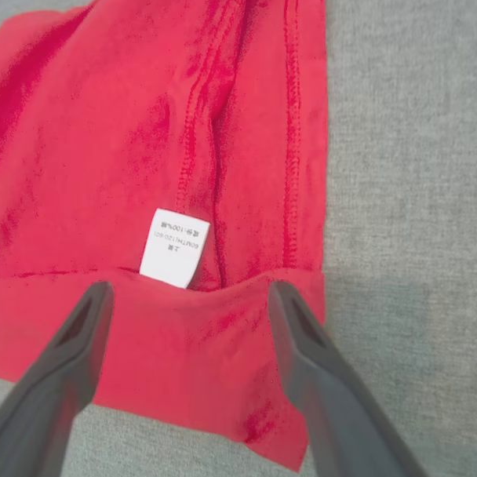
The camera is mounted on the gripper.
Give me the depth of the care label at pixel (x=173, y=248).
0.17 m
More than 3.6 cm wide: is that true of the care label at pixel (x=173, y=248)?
no
